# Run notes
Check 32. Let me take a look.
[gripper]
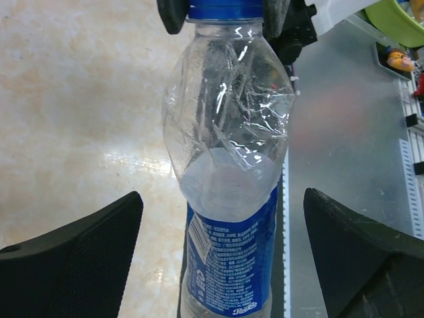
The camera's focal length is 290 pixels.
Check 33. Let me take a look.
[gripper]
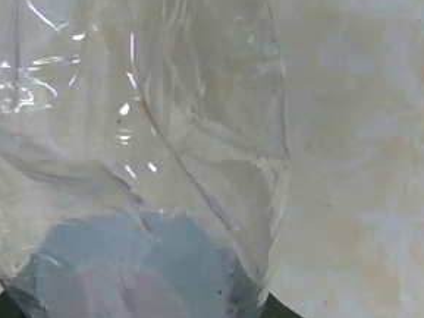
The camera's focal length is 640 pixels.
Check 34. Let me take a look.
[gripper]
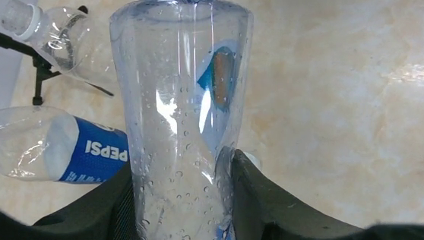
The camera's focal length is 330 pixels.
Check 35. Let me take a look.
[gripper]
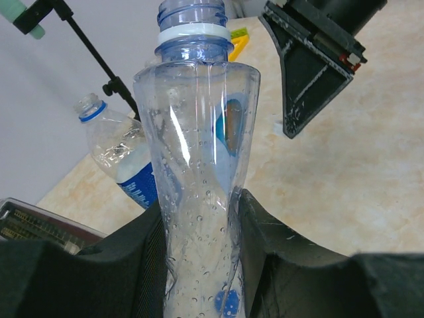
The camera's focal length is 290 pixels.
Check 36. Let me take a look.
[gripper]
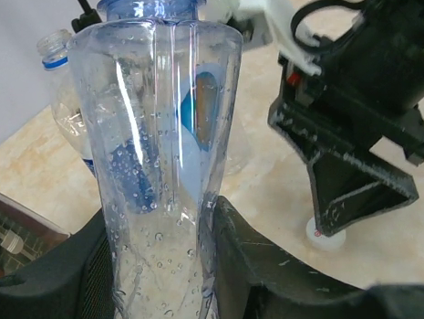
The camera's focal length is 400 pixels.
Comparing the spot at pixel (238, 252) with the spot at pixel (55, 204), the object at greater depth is the spot at pixel (55, 204).
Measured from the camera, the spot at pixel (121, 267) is 10.8 centimeters away.
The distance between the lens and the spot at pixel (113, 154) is 10.3 centimeters.
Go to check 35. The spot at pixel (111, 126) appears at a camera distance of 29.1 centimeters.
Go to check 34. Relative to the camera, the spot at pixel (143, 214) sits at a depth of 10.8 centimeters.
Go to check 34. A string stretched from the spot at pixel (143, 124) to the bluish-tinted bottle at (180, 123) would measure 1.2 centimeters.
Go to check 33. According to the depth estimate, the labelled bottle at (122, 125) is 8.0 centimeters from the camera.
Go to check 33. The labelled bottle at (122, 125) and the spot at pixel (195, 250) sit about 1.8 centimeters from each other.
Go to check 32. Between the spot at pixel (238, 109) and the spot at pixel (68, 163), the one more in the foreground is the spot at pixel (238, 109).
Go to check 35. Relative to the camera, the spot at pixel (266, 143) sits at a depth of 46.7 centimeters.
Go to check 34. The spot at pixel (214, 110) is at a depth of 10.7 centimeters.
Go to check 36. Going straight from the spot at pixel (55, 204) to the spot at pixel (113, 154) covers 43.7 centimeters.
